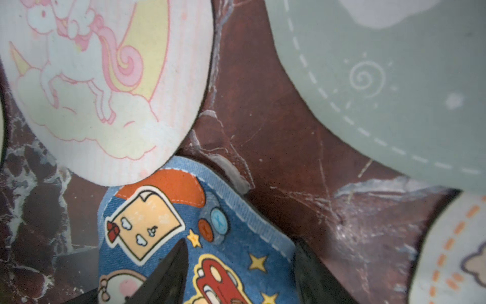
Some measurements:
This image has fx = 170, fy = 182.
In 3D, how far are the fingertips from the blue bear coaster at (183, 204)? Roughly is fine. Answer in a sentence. Right now, the blue bear coaster at (183, 204) is 4 centimetres from the gripper tips.
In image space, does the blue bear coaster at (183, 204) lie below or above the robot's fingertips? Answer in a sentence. The blue bear coaster at (183, 204) appears above the robot's fingertips in the 2D image.
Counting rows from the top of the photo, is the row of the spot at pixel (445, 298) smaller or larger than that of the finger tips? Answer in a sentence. The row number is larger for the spot at pixel (445, 298).
